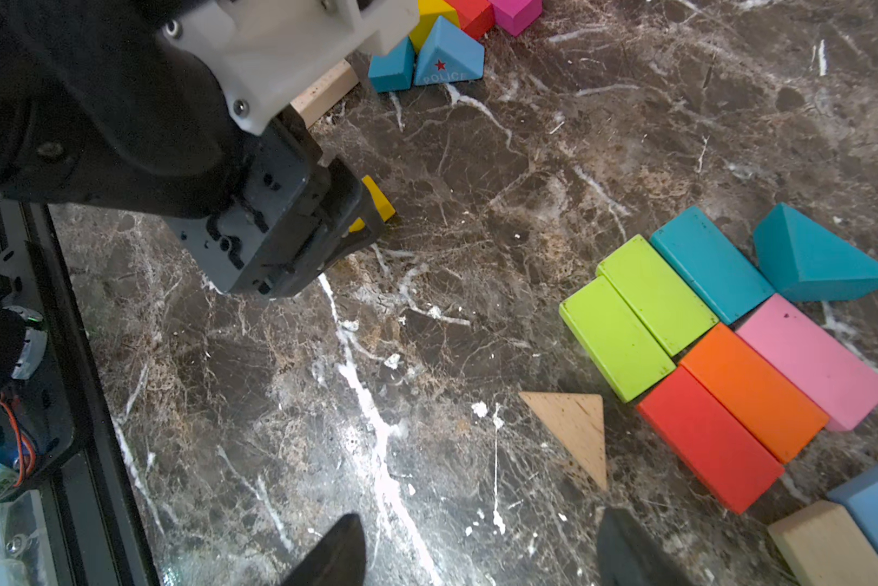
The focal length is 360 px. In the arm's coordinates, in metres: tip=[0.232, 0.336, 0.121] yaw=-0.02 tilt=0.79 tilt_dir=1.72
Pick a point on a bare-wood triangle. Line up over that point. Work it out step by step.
Bare-wood triangle: pixel (576, 430)
Going straight down, the gripper lands at: (520, 488)
Gap right in the image ≈ 0.030 m
Gap up in the image ≈ 0.027 m
Image right, in the arm's axes = (cos(yaw), sin(yaw)) = (cos(-0.02), sin(-0.02)) = (1.000, -0.020)
Image up, in the arm's axes = (-sin(yaw), cos(yaw)) = (0.020, 1.000)
Move = gap right × image right + gap up × image up = 0.030 × (1.000, -0.020) + 0.027 × (0.020, 1.000) = (0.031, 0.026) m
New position = tip + move = (0.232, 0.336) + (0.031, 0.026) = (0.263, 0.362) m
Distance to move = √(0.031² + 0.026²) = 0.040 m
Lined up to begin with (within 0.02 m)? 0.040 ≥ 0.02, so no
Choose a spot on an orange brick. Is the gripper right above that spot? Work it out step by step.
Orange brick: pixel (753, 392)
Going straight down, the gripper lands at: (520, 488)
Gap right in the image ≈ 0.115 m
Gap up in the image ≈ 0.043 m
Image right, in the arm's axes = (cos(yaw), sin(yaw)) = (cos(-0.02), sin(-0.02)) = (1.000, -0.020)
Image up, in the arm's axes = (-sin(yaw), cos(yaw)) = (0.020, 1.000)
Move = gap right × image right + gap up × image up = 0.115 × (1.000, -0.020) + 0.043 × (0.020, 1.000) = (0.116, 0.041) m
New position = tip + move = (0.232, 0.336) + (0.116, 0.041) = (0.348, 0.377) m
Distance to move = √(0.116² + 0.041²) = 0.123 m
Lined up (within 0.02 m)? 0.123 ≥ 0.02, so no
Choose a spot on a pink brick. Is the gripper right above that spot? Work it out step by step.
Pink brick: pixel (812, 360)
Going straight down, the gripper lands at: (520, 488)
Gap right in the image ≈ 0.143 m
Gap up in the image ≈ 0.057 m
Image right, in the arm's axes = (cos(yaw), sin(yaw)) = (cos(-0.02), sin(-0.02)) = (1.000, -0.020)
Image up, in the arm's axes = (-sin(yaw), cos(yaw)) = (0.020, 1.000)
Move = gap right × image right + gap up × image up = 0.143 × (1.000, -0.020) + 0.057 × (0.020, 1.000) = (0.144, 0.054) m
New position = tip + move = (0.232, 0.336) + (0.144, 0.054) = (0.376, 0.390) m
Distance to move = √(0.144² + 0.054²) = 0.154 m
Lined up (within 0.02 m)? 0.154 ≥ 0.02, so no
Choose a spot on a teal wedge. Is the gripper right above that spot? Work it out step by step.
Teal wedge: pixel (810, 259)
Going straight down, the gripper lands at: (520, 488)
Gap right in the image ≈ 0.142 m
Gap up in the image ≈ 0.099 m
Image right, in the arm's axes = (cos(yaw), sin(yaw)) = (cos(-0.02), sin(-0.02)) = (1.000, -0.020)
Image up, in the arm's axes = (-sin(yaw), cos(yaw)) = (0.020, 1.000)
Move = gap right × image right + gap up × image up = 0.142 × (1.000, -0.020) + 0.099 × (0.020, 1.000) = (0.144, 0.096) m
New position = tip + move = (0.232, 0.336) + (0.144, 0.096) = (0.376, 0.432) m
Distance to move = √(0.144² + 0.096²) = 0.173 m
Lined up (within 0.02 m)? 0.173 ≥ 0.02, so no
